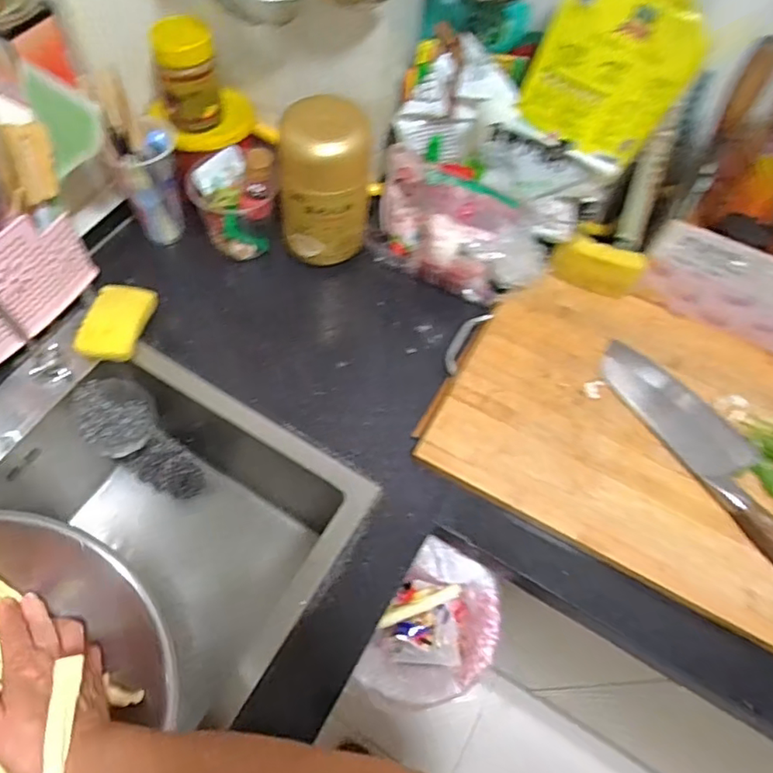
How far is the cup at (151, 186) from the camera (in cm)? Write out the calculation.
Endpoints: (148, 128), (168, 246)
Actual span ≈ 15.2 cm
Span in pixels = sqrt((168 - 148)^2 + (246 - 128)^2) = 120 px
Focal length ≈ 570 px
Distance = focal length * actual span / span in pixels = 570 * 15.2 / 120 = 72.2 cm
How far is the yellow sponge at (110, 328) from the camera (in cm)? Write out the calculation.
Endpoints: (134, 286), (96, 360)
Actual span ≈ 10.3 cm
Span in pixels = sqrt((134 - 96)^2 + (360 - 286)^2) = 83 px
Distance = focal length * actual span / span in pixels = 570 * 10.3 / 83 = 70.7 cm
